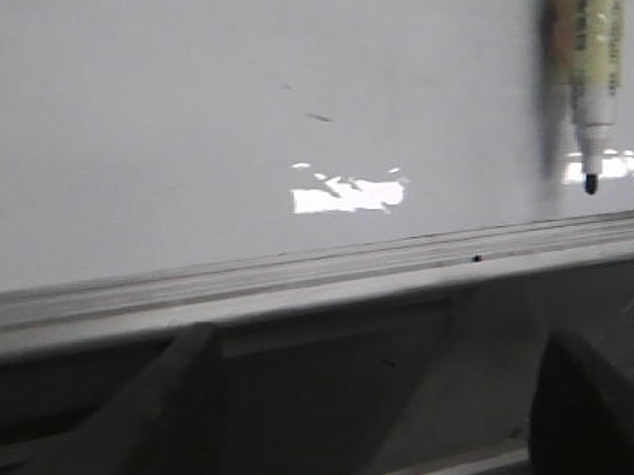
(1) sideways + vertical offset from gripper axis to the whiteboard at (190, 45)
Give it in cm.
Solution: Move the gripper 6.0 cm left and 2.3 cm up.
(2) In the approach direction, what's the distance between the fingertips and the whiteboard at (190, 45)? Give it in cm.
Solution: 14.1 cm along the approach axis.
